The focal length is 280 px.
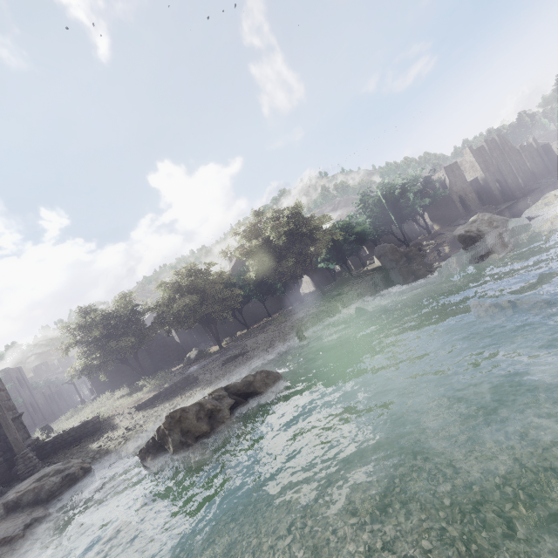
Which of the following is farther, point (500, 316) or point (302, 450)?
point (500, 316)

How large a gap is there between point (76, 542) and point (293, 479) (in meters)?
7.79

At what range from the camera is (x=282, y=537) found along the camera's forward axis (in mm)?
5598

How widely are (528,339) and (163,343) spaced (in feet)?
116

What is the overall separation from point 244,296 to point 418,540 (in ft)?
102

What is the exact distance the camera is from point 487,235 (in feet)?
81.1

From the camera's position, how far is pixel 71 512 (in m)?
9.98

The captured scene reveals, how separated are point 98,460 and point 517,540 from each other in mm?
15769

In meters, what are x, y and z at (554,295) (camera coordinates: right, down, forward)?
(11.16, 0.65, 11.28)

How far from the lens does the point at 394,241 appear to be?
62.0 m

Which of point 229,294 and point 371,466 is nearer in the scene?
point 371,466

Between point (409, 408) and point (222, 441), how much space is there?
6243 mm

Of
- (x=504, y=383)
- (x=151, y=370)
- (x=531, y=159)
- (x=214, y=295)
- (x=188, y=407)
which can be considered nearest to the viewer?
(x=504, y=383)

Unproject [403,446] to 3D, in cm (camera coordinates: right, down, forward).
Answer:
(304, 411, 682)

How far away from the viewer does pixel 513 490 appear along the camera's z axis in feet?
16.0

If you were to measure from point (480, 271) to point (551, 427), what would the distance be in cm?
1743

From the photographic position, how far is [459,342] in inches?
430

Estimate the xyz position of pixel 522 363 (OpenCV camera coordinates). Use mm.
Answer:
(6892, 2380, 7891)

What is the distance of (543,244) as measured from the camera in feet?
63.9

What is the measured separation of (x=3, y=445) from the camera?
14234mm

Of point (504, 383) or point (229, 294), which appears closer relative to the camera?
point (504, 383)

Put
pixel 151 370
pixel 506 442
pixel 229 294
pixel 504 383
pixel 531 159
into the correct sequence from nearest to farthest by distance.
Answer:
pixel 506 442
pixel 504 383
pixel 229 294
pixel 151 370
pixel 531 159

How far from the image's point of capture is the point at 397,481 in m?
5.85
